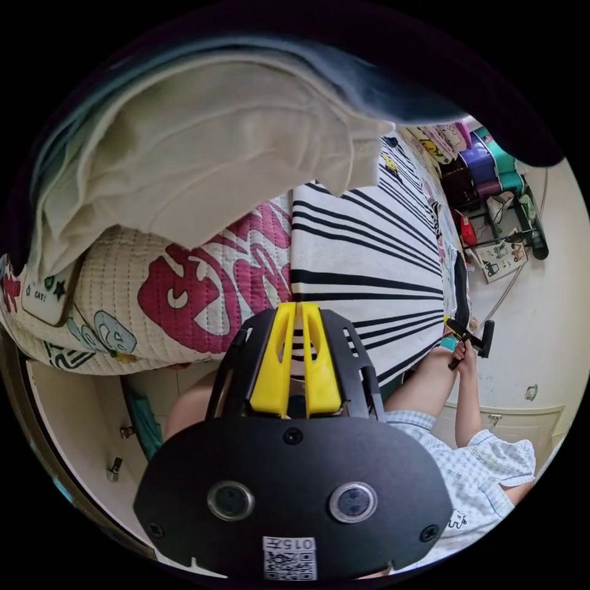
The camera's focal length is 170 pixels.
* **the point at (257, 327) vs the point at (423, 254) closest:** the point at (257, 327)
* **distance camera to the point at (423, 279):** 41.4 cm
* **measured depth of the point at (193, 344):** 15.5 cm
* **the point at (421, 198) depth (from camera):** 50.1 cm
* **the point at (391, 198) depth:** 35.2 cm
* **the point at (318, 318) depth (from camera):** 10.7 cm
